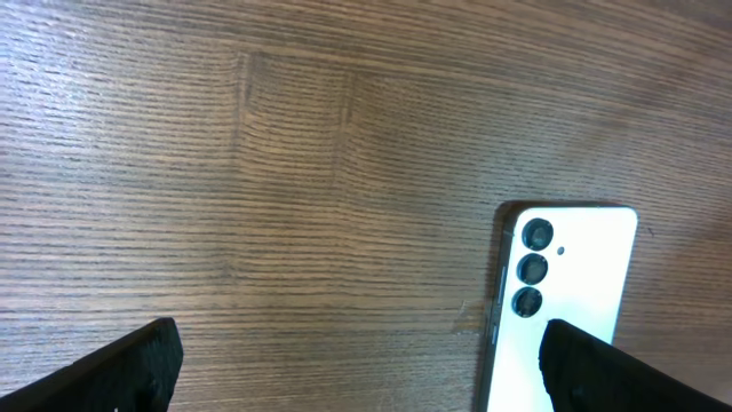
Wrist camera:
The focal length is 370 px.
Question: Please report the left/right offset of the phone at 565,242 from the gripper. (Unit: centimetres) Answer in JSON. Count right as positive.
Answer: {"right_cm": 9.1}

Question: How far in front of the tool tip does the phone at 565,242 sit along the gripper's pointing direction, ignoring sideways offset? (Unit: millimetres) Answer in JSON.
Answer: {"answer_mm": 73}

